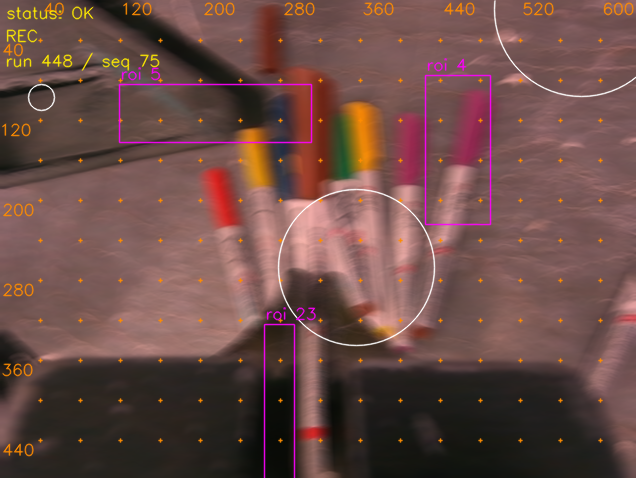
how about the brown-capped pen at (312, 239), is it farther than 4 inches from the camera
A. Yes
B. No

A.

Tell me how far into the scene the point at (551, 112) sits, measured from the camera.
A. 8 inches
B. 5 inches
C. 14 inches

A.

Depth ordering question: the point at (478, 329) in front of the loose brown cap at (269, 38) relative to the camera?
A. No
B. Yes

B.

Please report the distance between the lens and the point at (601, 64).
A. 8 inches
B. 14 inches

A.

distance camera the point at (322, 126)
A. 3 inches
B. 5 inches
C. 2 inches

B.

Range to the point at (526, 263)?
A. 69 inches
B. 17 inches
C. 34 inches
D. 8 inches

D.

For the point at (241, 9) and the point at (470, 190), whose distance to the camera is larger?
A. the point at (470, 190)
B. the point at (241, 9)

B.

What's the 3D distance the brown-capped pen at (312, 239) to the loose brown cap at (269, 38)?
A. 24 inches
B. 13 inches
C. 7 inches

C.

